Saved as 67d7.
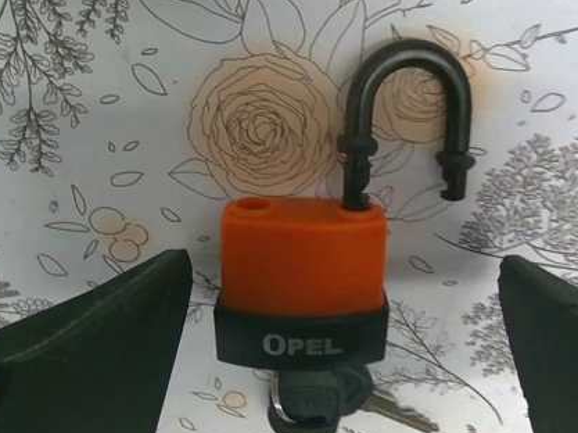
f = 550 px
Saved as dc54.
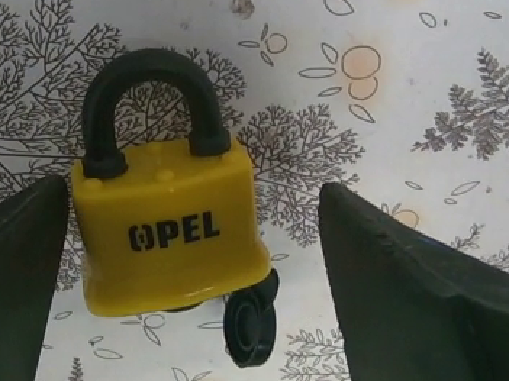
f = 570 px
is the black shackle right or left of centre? left
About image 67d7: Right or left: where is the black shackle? right
